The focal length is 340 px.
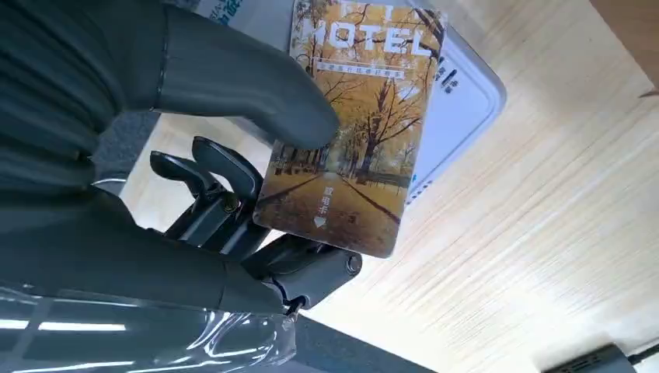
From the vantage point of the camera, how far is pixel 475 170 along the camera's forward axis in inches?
8.14

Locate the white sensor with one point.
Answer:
(459,93)

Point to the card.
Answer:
(350,125)

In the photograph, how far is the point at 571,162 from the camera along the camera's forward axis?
207mm

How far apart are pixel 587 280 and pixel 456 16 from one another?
0.233 meters

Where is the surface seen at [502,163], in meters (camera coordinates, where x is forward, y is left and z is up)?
(0.205, -0.106, 0.016)

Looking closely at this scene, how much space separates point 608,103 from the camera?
188mm

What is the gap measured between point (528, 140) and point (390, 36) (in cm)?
12.5

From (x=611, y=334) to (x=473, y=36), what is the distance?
0.996ft

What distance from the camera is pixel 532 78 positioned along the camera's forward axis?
179mm

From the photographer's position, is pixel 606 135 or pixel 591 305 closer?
pixel 606 135

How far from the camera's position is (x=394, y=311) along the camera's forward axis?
0.899 ft

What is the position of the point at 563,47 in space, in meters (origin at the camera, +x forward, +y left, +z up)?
(0.171, -0.120, 0.073)

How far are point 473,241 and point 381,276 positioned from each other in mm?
71

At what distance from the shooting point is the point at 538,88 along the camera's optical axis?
18.2 centimetres

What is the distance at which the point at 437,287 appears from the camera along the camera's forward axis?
0.260m

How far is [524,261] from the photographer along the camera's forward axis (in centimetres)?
25.0
